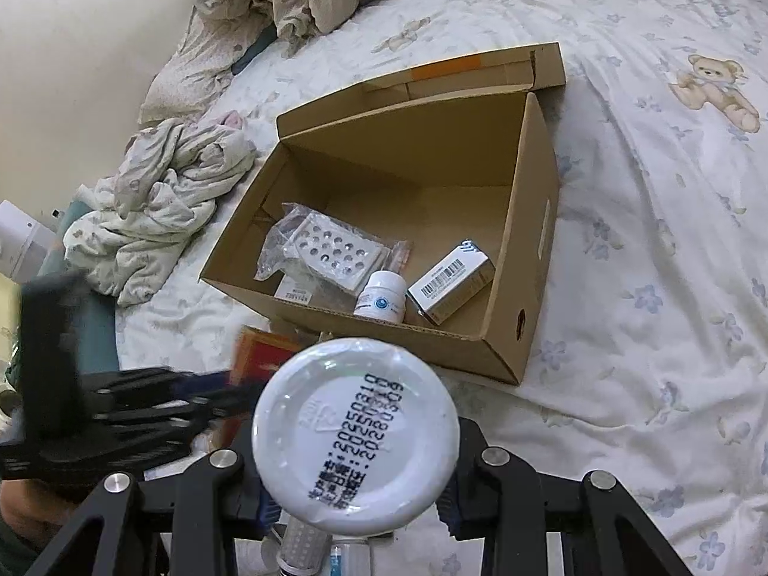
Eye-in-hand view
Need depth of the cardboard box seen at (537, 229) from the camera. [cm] 21.5 centimetres.
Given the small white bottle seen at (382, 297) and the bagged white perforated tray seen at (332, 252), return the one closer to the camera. The small white bottle.
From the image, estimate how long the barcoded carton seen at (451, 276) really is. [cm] 6.5 centimetres.
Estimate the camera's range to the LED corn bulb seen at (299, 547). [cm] 21.3 centimetres.
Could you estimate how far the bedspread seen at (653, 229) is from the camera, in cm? 19.6 centimetres.
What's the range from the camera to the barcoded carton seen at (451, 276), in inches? 10.4 inches.
